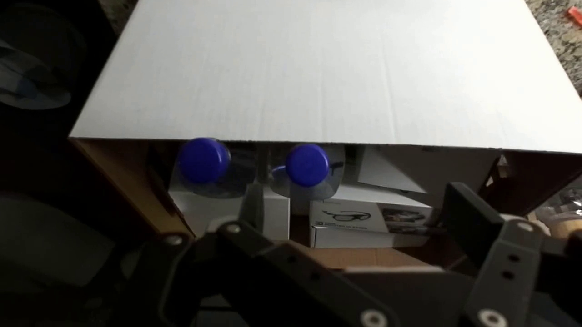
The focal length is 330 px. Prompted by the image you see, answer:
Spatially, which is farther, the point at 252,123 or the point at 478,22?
the point at 478,22

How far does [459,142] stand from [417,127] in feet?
0.10

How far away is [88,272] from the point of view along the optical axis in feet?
8.61

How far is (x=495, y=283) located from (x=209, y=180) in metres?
0.17

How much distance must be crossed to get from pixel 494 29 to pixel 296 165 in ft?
0.77

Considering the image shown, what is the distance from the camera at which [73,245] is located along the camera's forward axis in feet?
7.57

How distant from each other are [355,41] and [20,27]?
166.4 cm

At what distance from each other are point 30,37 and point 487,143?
5.697ft

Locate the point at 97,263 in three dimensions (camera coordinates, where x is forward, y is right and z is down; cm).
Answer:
(267.9, -156.5, 79.6)

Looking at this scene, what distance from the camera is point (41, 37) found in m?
1.40

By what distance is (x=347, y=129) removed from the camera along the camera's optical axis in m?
0.24

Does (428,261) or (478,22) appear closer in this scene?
(478,22)

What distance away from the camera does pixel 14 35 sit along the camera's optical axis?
1.34m

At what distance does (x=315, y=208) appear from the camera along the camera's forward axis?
0.41m

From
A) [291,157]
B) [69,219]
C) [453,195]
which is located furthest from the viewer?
[69,219]

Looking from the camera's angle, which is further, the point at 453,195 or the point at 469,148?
the point at 469,148

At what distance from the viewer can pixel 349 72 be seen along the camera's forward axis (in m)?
0.27

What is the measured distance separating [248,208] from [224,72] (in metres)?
0.17

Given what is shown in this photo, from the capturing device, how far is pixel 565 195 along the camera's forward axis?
0.47m

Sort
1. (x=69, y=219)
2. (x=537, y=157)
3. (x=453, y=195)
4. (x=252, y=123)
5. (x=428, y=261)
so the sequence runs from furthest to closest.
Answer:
1. (x=69, y=219)
2. (x=428, y=261)
3. (x=537, y=157)
4. (x=252, y=123)
5. (x=453, y=195)

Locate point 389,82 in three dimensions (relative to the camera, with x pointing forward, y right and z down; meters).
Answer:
(0.262, 0.076, -0.064)

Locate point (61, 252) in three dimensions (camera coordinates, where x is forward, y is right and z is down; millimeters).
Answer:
(2233, -1548, 594)

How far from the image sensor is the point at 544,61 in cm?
28.2
